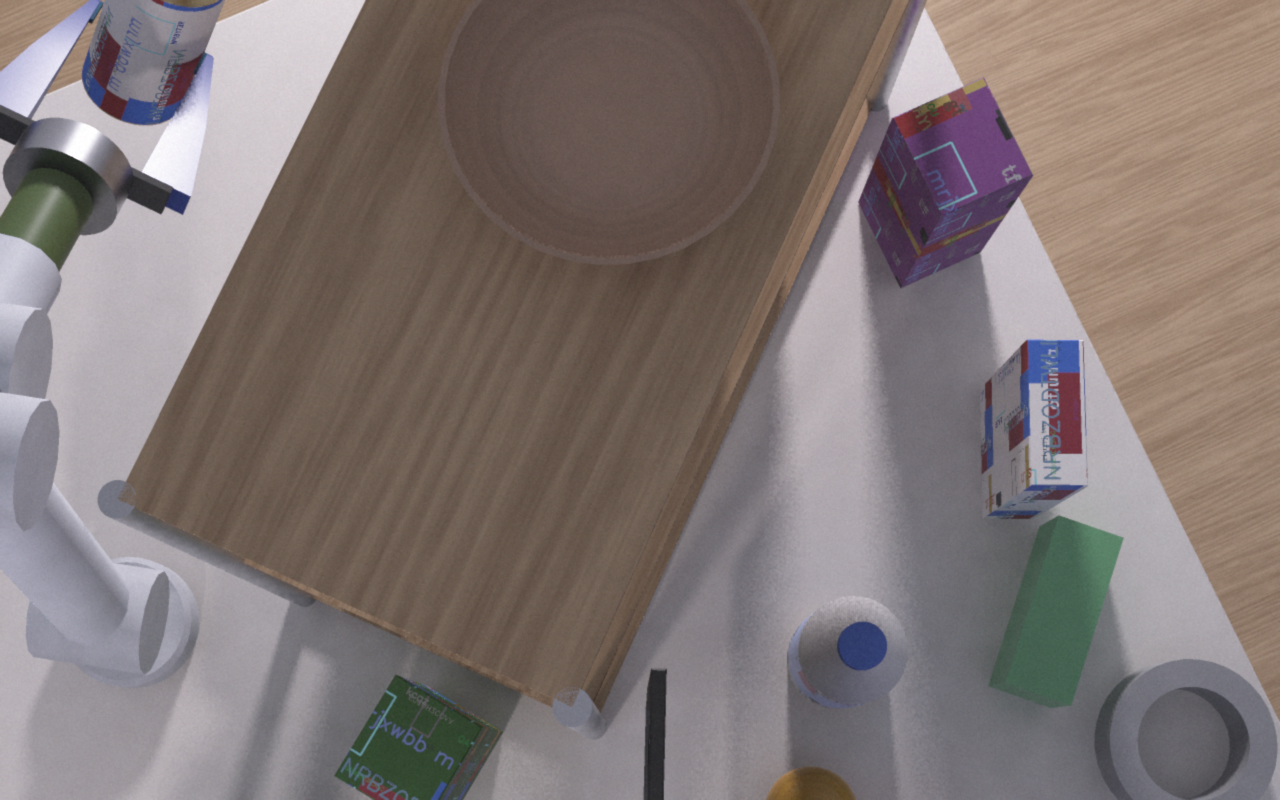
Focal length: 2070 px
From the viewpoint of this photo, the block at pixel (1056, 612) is 1.39 metres away.
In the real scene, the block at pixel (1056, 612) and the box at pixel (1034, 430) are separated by 0.16 metres, point to point.
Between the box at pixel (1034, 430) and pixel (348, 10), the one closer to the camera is the box at pixel (1034, 430).
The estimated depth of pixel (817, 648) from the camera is 1.32 metres.
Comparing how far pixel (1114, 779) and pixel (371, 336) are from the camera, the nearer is pixel (371, 336).
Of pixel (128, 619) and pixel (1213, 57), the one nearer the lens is pixel (128, 619).
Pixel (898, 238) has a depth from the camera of 1.44 metres.
